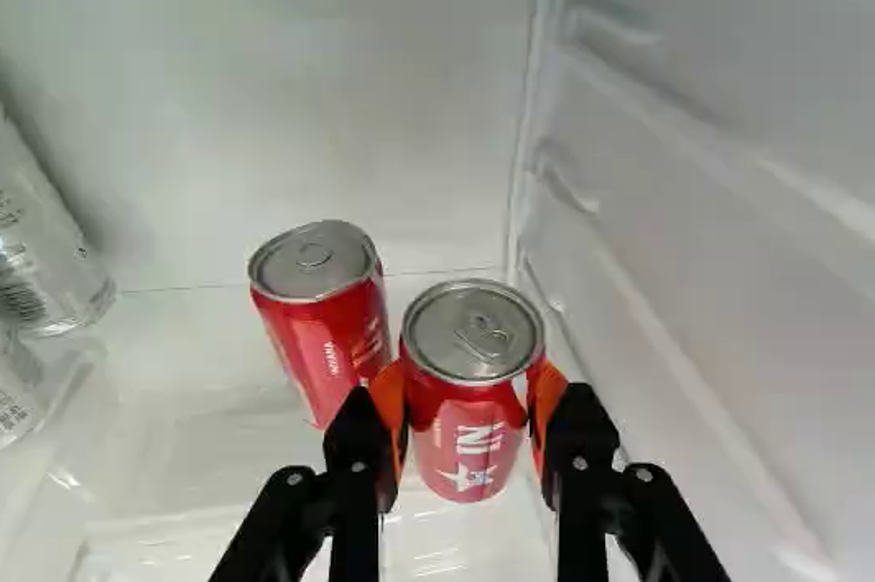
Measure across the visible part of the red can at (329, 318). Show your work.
Actual size ≈ 5.1 cm
Endpoints: (273, 344), (384, 294)
Apparent size = √((384 − 273)² + (344 − 294)²) = 122 px
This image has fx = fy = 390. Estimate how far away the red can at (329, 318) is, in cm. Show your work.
Distance = focal length × actual size / apparent size = 390 × 5.1 / 122 = 16.3 cm
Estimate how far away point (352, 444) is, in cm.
12.5
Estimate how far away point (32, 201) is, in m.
0.209
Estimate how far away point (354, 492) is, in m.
0.117
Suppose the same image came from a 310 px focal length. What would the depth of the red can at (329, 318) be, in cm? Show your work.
Distance = focal length × actual size / apparent size = 310 × 5.1 / 122 = 13.0 cm
